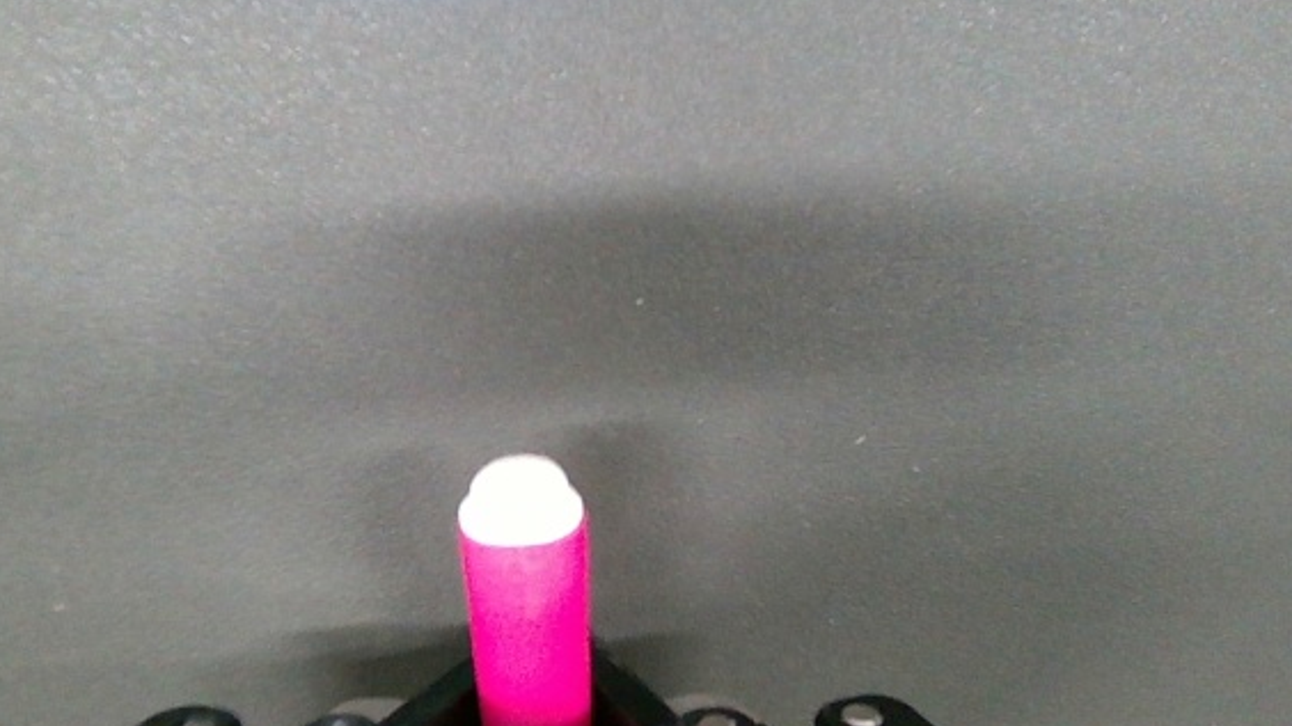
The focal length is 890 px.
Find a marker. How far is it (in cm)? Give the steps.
Pixel: (528, 688)
Endpoints: (476, 682), (592, 679)
Apparent size = √((592 − 476)² + (682 − 679)²) = 116 px
Actual size ≈ 1.5 cm
Depth = focal length × actual size ÷ apparent size = 890 × 1.5 ÷ 116 = 11.5 cm
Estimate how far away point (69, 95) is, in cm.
12.0
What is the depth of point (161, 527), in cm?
13.5
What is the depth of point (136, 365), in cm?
12.9
